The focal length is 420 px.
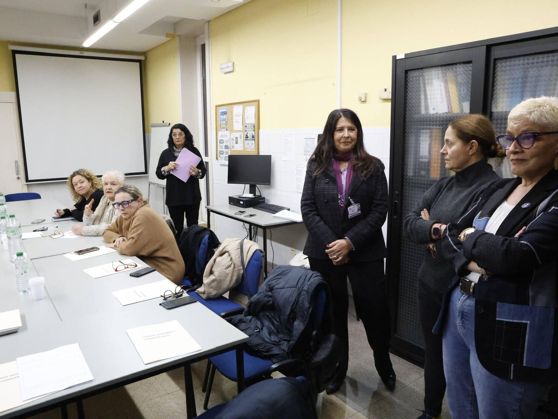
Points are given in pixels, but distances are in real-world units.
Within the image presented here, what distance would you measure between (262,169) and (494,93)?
2700mm

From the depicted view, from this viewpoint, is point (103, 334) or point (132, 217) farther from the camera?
point (132, 217)

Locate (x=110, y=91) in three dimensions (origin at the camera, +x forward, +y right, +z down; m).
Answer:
(7.23, -2.90, -2.01)

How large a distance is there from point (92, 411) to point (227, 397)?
2.46 feet

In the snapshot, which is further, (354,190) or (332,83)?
(332,83)

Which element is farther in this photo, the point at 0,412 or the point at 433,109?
the point at 433,109

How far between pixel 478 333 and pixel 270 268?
348cm

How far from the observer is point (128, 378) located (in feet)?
4.64

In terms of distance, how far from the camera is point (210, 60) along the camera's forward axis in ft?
18.1

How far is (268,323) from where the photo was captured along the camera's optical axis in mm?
2089

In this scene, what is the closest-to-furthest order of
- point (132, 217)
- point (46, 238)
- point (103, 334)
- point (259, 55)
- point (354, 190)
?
point (103, 334), point (354, 190), point (132, 217), point (46, 238), point (259, 55)

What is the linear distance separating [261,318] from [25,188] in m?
6.25

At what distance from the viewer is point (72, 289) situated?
223 centimetres

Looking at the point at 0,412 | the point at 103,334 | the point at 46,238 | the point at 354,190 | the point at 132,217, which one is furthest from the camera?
the point at 46,238

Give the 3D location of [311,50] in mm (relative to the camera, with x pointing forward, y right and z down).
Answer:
(3915, 301, -1469)

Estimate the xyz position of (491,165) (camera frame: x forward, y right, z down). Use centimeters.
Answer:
(187, 93, -19)

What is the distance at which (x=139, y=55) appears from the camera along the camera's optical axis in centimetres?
748

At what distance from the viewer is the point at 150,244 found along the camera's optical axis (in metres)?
2.79

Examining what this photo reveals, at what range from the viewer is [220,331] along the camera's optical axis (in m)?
1.72

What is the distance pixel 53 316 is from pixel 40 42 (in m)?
6.12

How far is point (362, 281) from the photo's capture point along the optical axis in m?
2.34

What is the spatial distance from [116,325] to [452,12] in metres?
2.67

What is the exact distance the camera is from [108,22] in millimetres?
4917
